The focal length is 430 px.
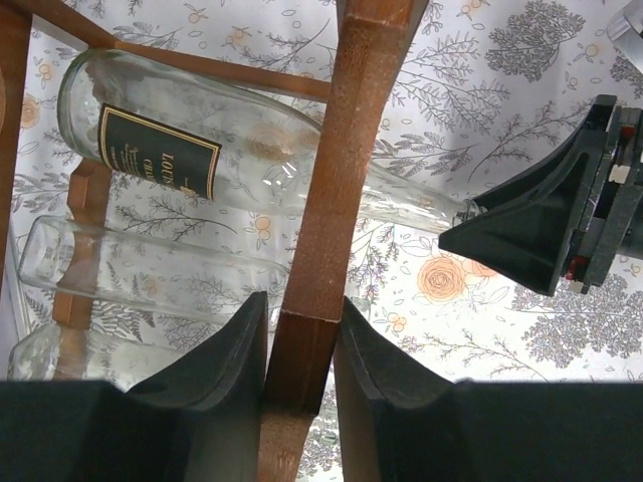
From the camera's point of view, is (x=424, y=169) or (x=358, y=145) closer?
(x=358, y=145)

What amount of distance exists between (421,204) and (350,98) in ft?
0.818

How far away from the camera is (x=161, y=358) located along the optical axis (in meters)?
0.382

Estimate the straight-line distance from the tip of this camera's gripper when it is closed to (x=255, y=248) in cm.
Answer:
22.8

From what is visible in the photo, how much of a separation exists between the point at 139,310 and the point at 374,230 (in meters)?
0.220

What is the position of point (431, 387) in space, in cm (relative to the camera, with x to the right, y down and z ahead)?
(1.8, 2.4, 7.2)

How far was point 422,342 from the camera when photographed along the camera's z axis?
372 millimetres

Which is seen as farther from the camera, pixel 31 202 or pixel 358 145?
pixel 31 202

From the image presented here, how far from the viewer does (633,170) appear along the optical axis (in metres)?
0.206

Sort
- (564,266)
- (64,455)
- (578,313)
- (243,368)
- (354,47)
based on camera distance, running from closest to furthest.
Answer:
(64,455)
(243,368)
(354,47)
(564,266)
(578,313)

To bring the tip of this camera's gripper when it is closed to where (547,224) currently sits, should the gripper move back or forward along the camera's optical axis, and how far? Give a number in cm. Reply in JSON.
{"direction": "forward", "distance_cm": 10.8}

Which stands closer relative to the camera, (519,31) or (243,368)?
(243,368)

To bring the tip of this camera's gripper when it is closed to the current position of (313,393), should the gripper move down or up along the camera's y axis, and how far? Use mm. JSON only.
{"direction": "down", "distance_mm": 21}

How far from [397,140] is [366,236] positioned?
0.271 feet

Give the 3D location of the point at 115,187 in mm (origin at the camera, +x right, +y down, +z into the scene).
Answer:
(-182, -47, 373)

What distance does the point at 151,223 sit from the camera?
1.225 feet

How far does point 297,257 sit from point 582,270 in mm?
211

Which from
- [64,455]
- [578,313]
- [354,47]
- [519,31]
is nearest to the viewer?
[64,455]

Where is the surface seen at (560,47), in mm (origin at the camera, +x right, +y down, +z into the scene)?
(184, -150, 338)

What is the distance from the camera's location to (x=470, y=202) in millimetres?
329

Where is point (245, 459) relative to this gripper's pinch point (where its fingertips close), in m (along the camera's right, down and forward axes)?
(-0.009, 0.026, -0.059)

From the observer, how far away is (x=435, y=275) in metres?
0.365

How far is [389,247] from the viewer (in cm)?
36.4

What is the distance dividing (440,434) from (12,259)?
0.451 metres

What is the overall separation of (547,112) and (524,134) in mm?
23

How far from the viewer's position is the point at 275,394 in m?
0.116

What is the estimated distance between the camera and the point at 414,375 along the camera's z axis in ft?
0.256
